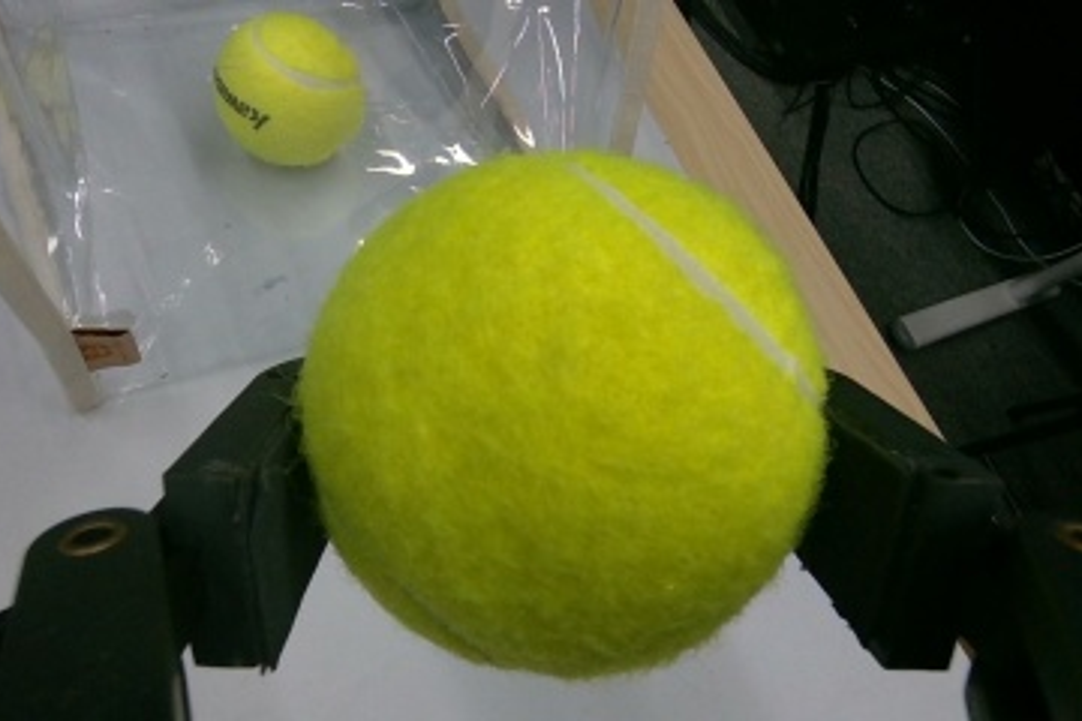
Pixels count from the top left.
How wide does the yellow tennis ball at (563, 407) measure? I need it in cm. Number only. 5.9
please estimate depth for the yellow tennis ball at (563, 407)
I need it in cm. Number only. 6.2
